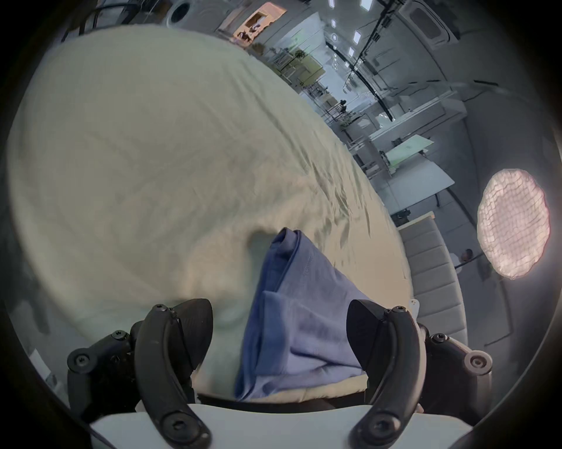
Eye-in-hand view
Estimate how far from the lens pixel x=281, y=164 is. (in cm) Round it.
24 cm
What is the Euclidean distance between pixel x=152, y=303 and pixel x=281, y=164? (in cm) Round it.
23 cm
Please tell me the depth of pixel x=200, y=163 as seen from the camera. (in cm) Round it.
14 cm
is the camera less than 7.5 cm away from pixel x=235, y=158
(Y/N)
N
